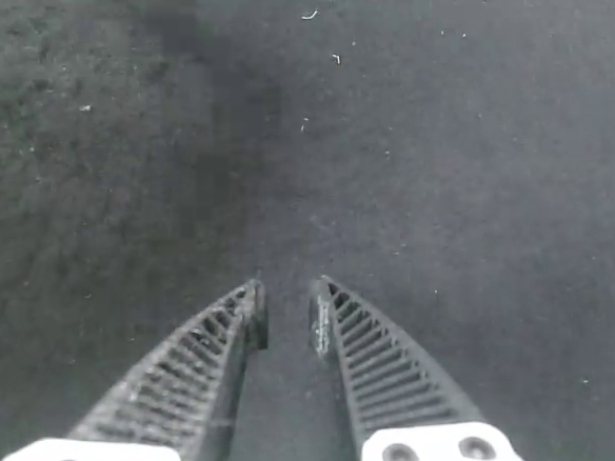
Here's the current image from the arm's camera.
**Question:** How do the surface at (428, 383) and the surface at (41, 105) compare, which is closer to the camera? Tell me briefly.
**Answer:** The surface at (428, 383), by the look of it.

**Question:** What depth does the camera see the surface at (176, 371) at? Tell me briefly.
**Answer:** 99mm.

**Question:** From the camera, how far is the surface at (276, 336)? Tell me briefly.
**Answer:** Approximately 181mm.

